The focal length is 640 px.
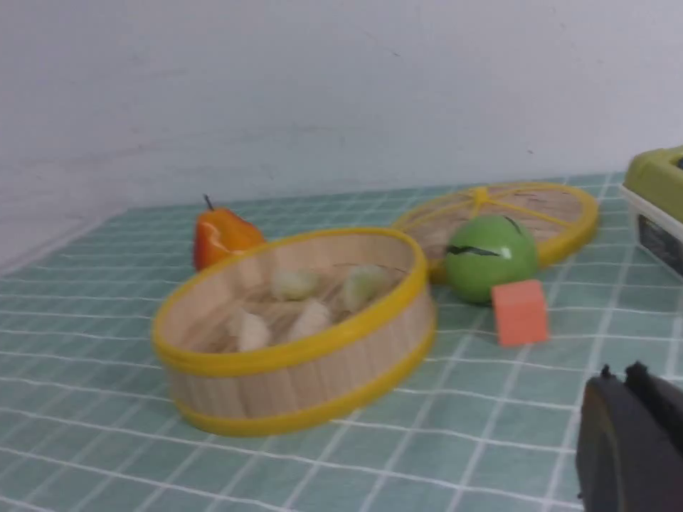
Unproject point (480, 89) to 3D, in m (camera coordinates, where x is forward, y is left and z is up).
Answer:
(0.768, -0.166, 0.198)

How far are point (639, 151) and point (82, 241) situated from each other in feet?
2.788

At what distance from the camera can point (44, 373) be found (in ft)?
2.124

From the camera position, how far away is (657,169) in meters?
0.504

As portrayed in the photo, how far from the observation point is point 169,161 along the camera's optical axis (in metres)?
1.054

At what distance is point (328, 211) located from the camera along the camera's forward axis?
2.862 feet

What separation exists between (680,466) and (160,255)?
87.5 centimetres

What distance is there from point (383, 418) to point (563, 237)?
268 millimetres

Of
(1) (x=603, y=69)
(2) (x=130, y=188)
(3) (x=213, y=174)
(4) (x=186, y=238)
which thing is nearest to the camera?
(1) (x=603, y=69)

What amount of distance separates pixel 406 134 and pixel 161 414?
0.489m

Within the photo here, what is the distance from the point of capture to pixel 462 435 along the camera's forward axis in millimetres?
401

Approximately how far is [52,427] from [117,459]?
0.337 feet

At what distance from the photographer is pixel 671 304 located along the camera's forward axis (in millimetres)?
475

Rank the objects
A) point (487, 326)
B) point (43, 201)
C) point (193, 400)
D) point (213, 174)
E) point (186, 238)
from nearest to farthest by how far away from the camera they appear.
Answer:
point (193, 400)
point (487, 326)
point (186, 238)
point (213, 174)
point (43, 201)

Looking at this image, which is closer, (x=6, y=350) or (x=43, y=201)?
(x=6, y=350)

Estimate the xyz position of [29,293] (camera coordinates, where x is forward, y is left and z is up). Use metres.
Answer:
(0.901, 0.424, -0.051)

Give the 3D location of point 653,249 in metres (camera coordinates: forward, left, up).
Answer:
(0.536, -0.263, 0.006)

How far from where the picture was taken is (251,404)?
44.0 cm

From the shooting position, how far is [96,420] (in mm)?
535

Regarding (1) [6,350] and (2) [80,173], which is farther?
(2) [80,173]

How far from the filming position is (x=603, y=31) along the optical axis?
679 millimetres

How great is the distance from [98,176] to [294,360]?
0.831 meters

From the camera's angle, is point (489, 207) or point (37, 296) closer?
point (489, 207)
